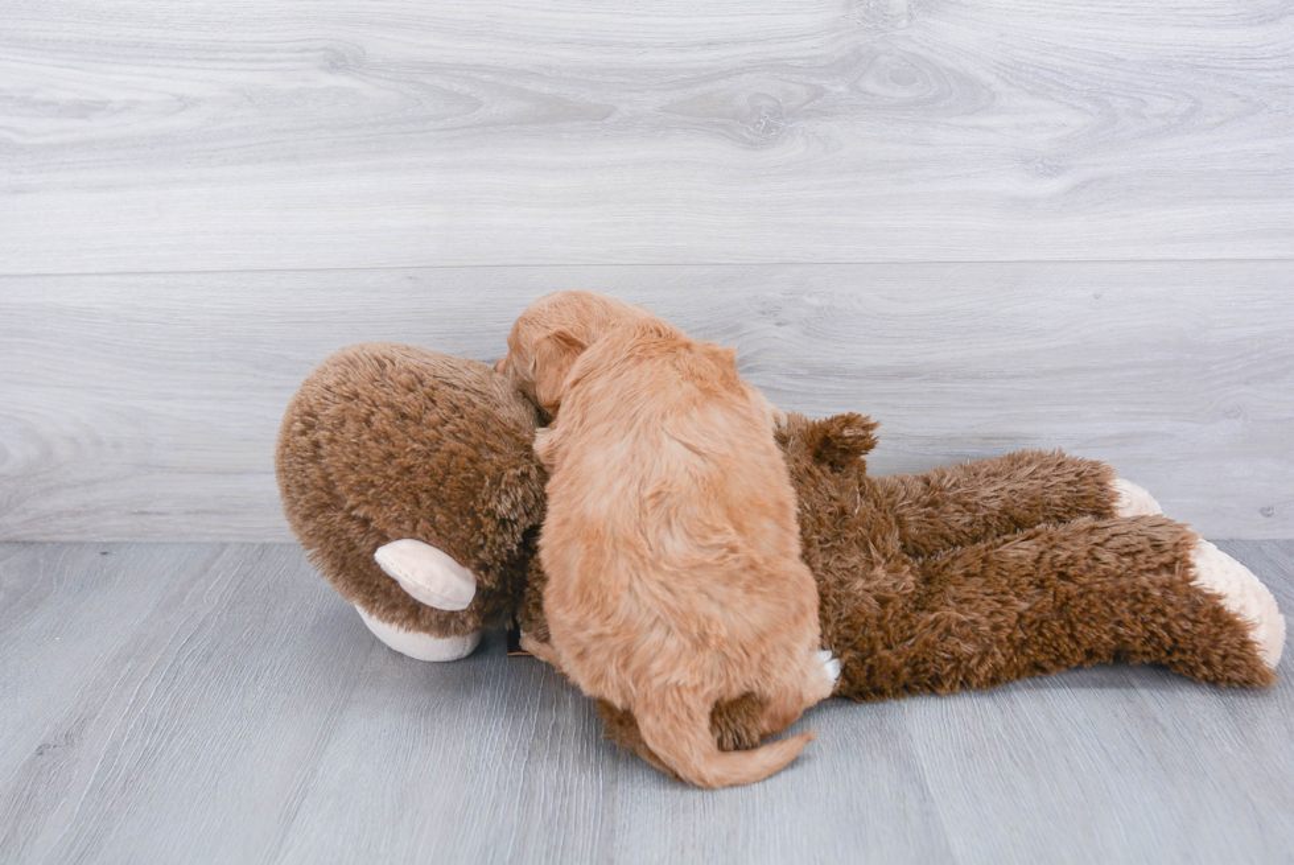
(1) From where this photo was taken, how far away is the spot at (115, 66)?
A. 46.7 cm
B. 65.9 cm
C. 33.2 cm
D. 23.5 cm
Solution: B
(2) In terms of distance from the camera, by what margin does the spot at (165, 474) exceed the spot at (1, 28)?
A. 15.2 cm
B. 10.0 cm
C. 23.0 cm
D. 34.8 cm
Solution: B
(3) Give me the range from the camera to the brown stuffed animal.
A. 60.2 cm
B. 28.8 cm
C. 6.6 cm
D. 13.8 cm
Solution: A
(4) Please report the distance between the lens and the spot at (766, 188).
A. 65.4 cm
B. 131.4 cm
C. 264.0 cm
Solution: A
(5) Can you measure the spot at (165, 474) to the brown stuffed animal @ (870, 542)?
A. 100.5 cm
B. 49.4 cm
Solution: B
